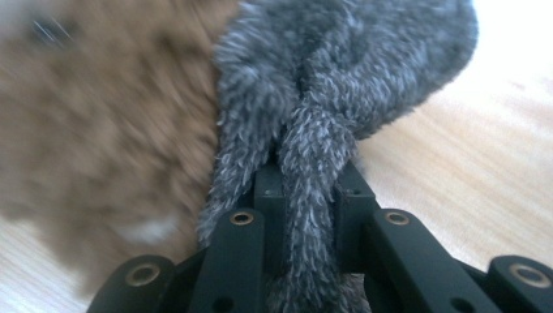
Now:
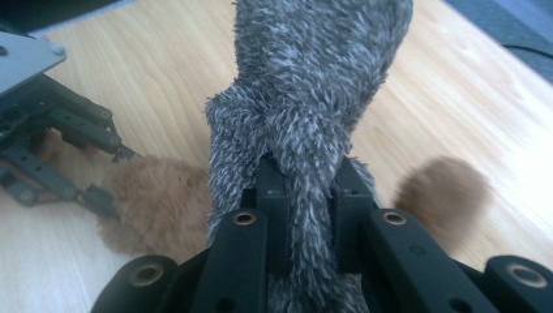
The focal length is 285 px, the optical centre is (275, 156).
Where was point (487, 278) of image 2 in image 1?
on the gripper
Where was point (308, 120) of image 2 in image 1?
moved
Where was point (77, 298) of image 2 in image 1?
out of view
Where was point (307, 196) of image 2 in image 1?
moved
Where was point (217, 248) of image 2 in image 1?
on the gripper
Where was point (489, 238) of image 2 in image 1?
out of view
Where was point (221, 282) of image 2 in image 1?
on the gripper
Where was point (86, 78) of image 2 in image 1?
out of view
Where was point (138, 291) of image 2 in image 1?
on the gripper
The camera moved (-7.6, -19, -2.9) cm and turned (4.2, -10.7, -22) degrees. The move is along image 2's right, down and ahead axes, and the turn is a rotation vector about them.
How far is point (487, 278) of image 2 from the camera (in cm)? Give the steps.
Match in image 1: it moves with the camera, so can't triangulate
Depth by eye ≈ 5.9 cm
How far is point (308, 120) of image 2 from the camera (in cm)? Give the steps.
Match in image 1: it moved, so can't triangulate
Depth by eye ≈ 9.1 cm
